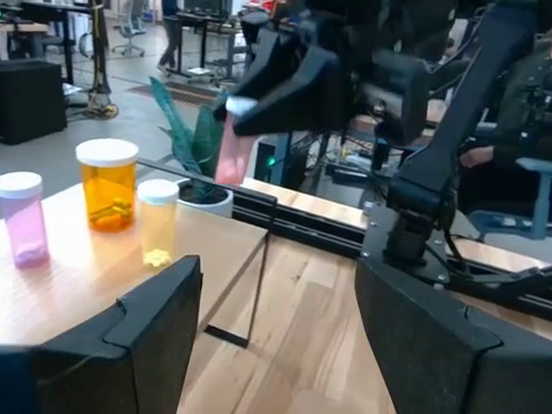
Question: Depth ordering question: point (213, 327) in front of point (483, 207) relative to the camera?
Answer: yes

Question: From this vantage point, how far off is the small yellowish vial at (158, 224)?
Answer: The z-distance from the camera to the small yellowish vial at (158, 224) is 25.7 cm.

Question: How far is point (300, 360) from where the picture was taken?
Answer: From where the picture was taken, point (300, 360) is about 40.3 cm away.

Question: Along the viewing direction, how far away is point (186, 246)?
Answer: The distance between the lens and point (186, 246) is 30.0 cm.

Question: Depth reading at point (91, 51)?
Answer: Point (91, 51) has a depth from the camera of 401.1 cm.

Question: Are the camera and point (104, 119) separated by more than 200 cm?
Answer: yes

